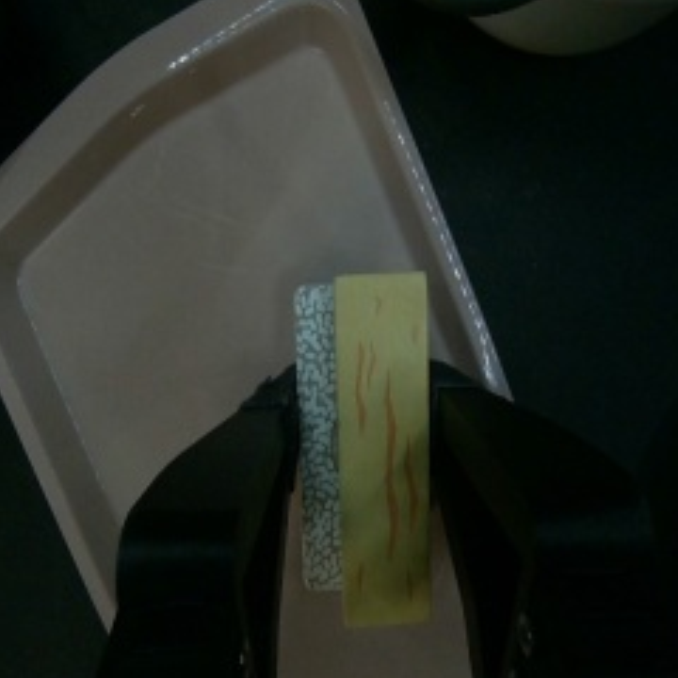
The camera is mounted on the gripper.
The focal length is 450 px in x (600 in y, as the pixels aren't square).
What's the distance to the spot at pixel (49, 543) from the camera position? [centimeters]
16.9
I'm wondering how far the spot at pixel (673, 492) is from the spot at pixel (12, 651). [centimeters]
25.7
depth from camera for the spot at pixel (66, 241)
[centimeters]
15.9
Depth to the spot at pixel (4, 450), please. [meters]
0.168
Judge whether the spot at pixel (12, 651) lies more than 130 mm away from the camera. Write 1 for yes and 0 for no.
1
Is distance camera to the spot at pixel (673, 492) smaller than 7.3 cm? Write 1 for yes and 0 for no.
0
